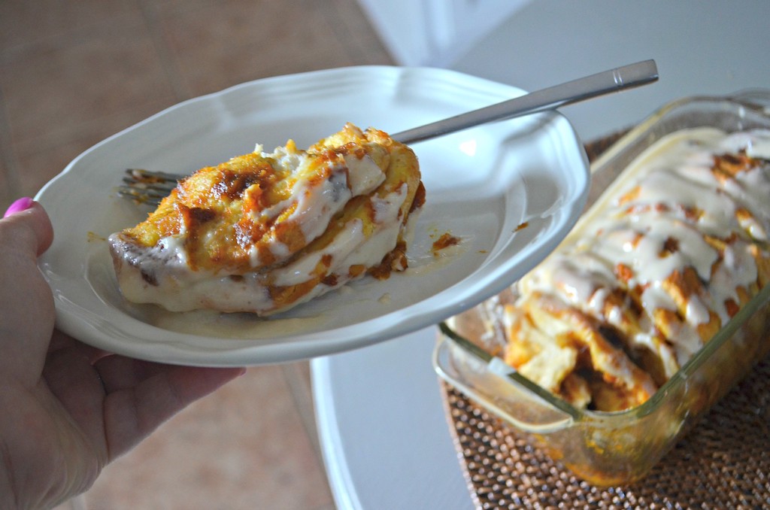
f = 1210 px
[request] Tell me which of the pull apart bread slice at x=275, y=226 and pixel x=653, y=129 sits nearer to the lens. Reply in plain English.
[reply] The pull apart bread slice at x=275, y=226, by the look of it.
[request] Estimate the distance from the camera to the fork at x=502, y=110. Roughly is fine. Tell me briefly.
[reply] 45 centimeters.
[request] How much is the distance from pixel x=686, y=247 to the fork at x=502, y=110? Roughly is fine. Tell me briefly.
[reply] It's about 11 centimeters.
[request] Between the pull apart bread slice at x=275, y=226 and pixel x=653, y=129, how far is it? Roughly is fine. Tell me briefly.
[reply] Just about 23 centimeters.
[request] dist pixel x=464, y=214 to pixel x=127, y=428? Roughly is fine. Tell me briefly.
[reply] Close to 15 centimeters.
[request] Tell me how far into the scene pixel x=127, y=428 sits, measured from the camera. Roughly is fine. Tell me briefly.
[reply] Looks like 46 centimeters.
